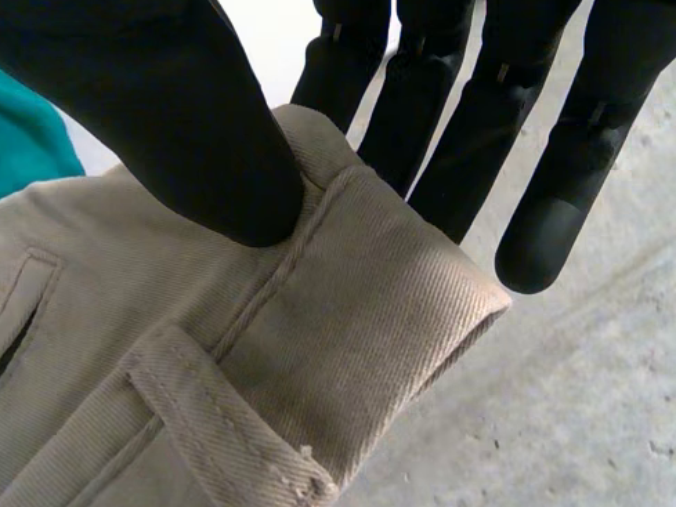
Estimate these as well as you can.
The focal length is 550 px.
(1) Give me the range from the camera to the spot at (640, 279). Roughly is fine. Reply in plain English.
Solution: That's 666 mm.
(2) Depth to the spot at (527, 359), please. Roughly is fine. Reply in plain English.
Solution: Around 658 mm.
(3) I need to know if the spot at (491, 235) is closer than 1200 mm to the camera. (Y/N)
Solution: Y
(4) the camera and the spot at (646, 257) less than 300 mm apart? (Y/N)
Solution: N
(5) What's the depth of the spot at (625, 159) in this frame? Roughly is fine. Reply in plain English.
Solution: Maybe 755 mm.
(6) From where this photo was taken, how far away is the spot at (484, 376)? Roughly is fine. Reply in plain English.
Solution: About 664 mm.
